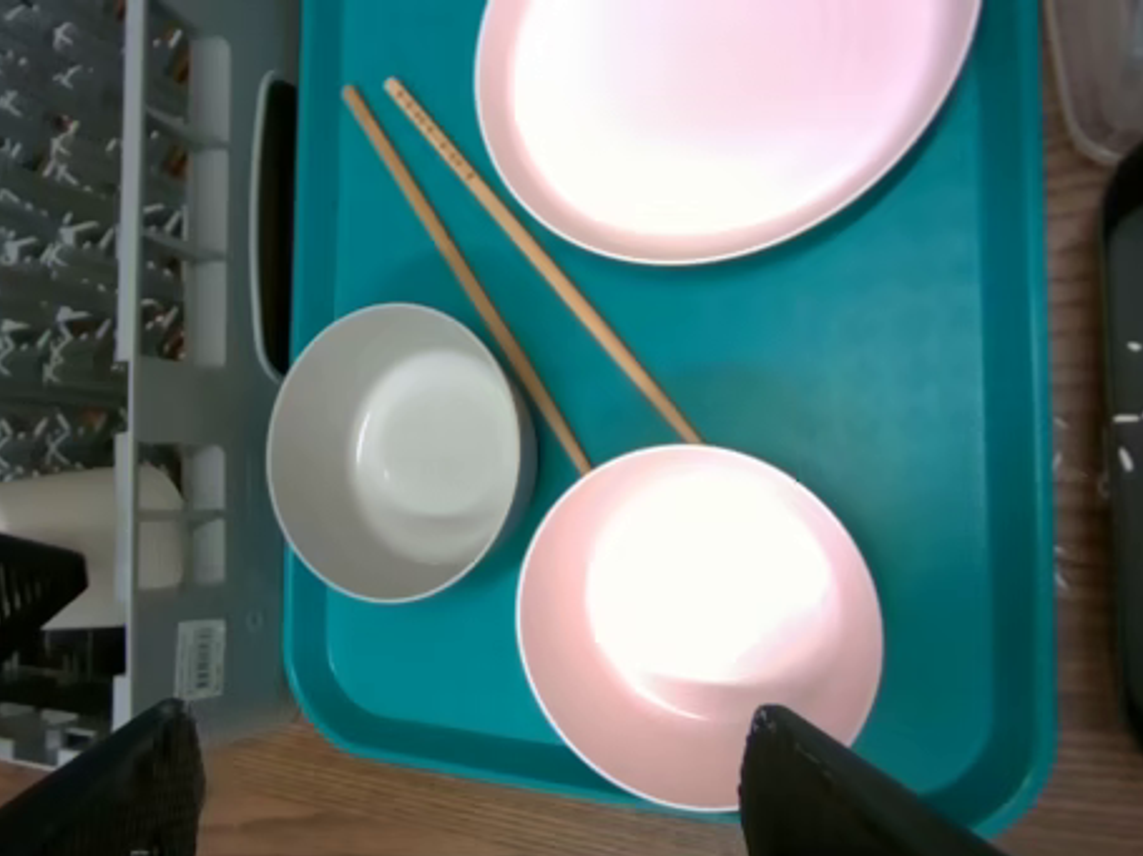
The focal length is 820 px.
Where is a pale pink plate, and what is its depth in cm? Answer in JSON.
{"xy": [694, 121], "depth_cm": 32.2}
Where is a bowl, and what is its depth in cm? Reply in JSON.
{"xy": [400, 428], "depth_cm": 37.4}
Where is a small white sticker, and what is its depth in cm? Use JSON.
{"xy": [199, 656], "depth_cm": 34.1}
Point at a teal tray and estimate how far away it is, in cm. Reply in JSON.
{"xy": [845, 350], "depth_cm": 29.7}
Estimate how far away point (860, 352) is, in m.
0.294
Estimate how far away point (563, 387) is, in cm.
34.5
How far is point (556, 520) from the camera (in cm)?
29.6
